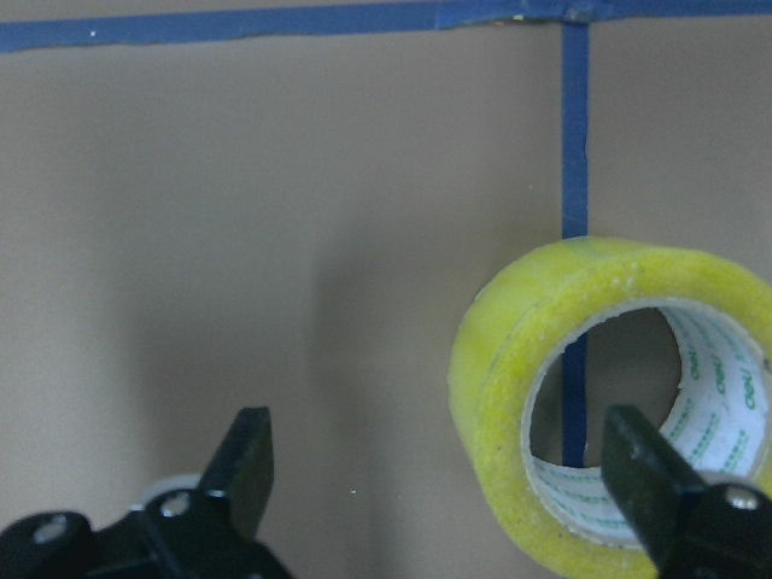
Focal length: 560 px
Q1. How far apart sideways are the gripper tips and the tape at (572, 284), and in what direction (millimeters)? Positive means right.
A1. +40

Q2. Which way, up or down in its own camera frame, should the end effector shift to point directly at the tape at (572, 284)?
A2. up

